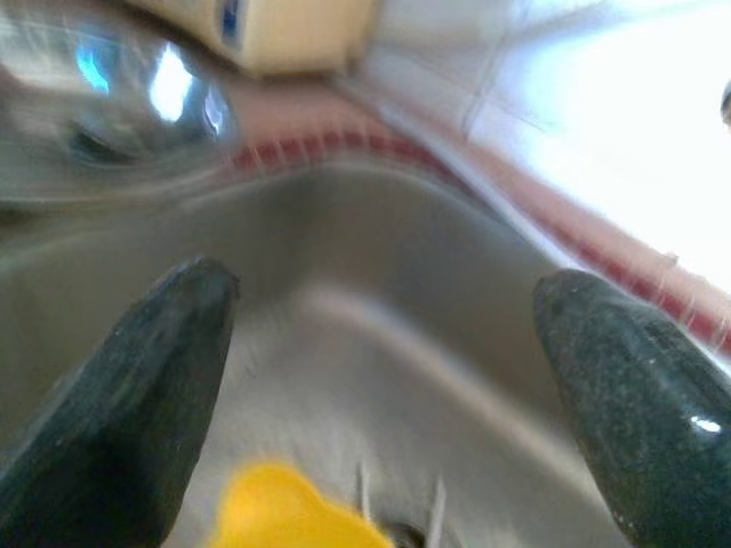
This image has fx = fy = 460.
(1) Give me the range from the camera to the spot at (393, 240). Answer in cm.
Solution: That's 35.7 cm.
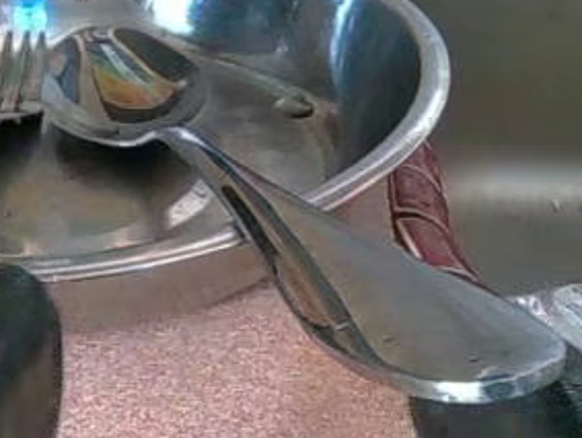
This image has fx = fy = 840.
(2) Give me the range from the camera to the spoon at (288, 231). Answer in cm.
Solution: That's 12.2 cm.
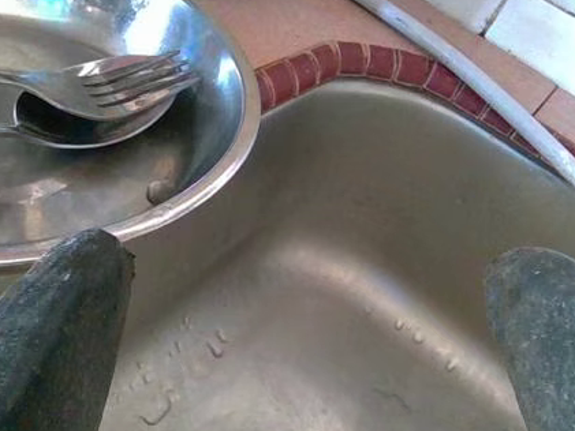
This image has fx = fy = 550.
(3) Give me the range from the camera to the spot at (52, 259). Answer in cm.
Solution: That's 7.9 cm.
